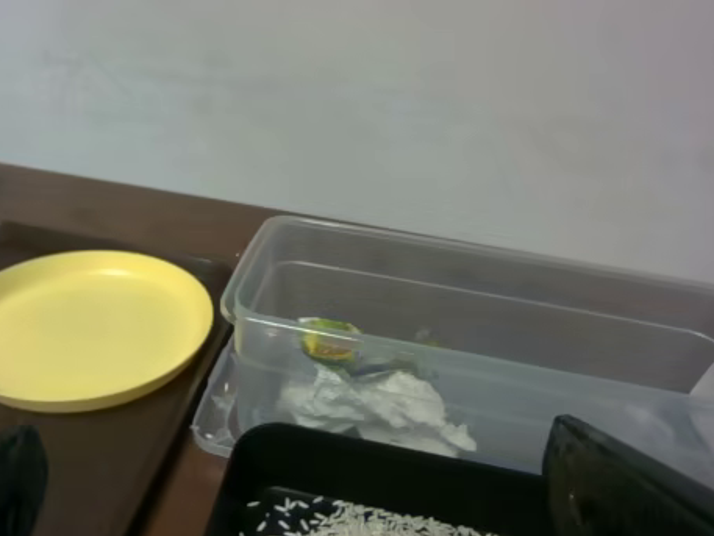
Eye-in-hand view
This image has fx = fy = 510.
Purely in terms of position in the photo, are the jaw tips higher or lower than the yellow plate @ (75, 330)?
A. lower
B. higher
A
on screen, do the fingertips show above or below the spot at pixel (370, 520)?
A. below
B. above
B
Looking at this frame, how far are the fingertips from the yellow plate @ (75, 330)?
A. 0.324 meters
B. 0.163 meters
A
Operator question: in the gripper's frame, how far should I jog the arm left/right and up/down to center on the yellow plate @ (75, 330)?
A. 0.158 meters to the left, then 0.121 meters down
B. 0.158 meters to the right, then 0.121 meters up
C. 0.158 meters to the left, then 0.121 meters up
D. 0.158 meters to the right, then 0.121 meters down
A
